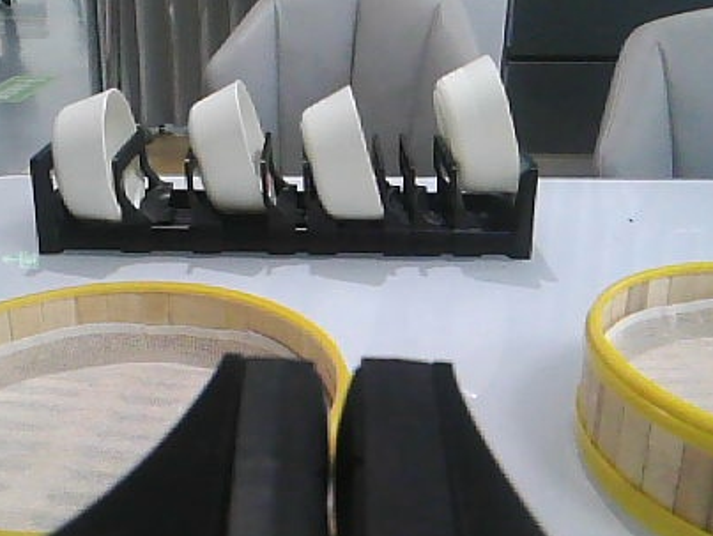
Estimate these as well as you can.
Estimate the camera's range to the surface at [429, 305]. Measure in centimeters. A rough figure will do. 63cm
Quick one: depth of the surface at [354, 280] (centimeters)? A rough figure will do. 67cm
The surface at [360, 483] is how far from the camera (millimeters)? 88mm
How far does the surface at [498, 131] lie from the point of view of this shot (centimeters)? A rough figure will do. 69cm
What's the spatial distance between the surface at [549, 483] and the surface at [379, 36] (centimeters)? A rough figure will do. 117cm
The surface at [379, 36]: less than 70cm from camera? no
